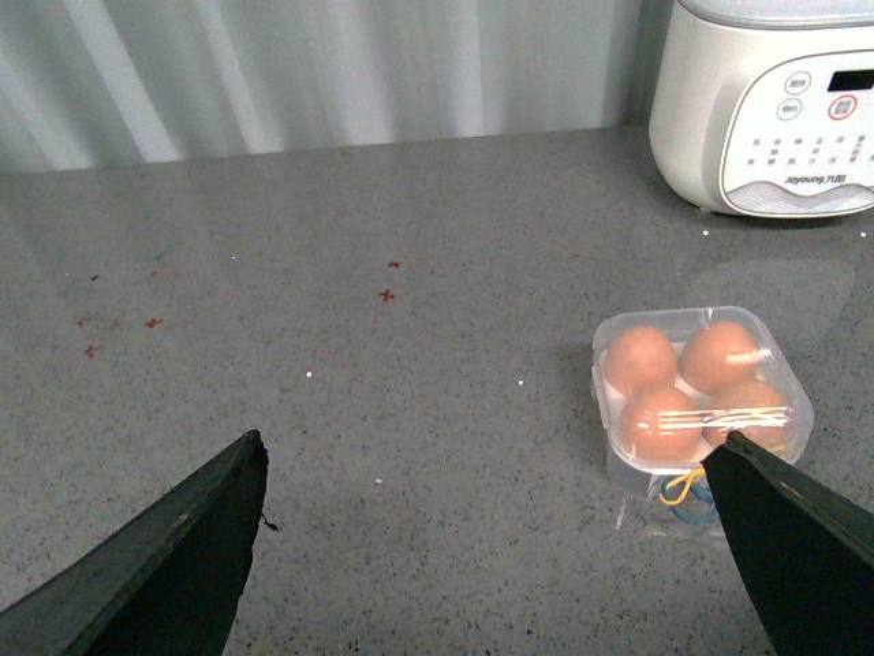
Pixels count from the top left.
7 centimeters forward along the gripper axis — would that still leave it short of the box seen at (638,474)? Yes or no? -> yes
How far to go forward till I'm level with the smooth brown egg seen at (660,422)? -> approximately 14.0 centimeters
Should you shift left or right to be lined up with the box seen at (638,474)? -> right
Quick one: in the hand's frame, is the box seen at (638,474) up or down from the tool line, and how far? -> 14.2 centimeters down
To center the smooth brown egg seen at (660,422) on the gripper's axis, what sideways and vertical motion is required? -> 10.5 centimeters to the right / 10.7 centimeters down
